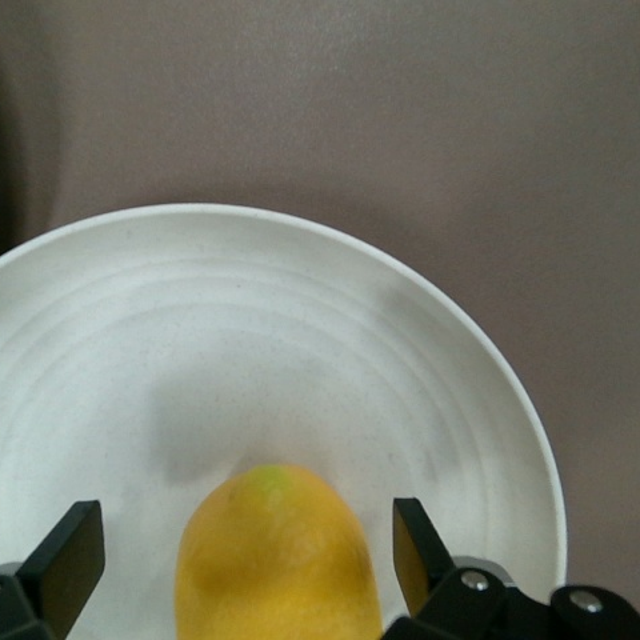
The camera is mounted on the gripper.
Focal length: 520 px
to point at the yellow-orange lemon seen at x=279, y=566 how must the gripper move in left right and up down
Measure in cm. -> right: 1.0 cm, down: 0.3 cm
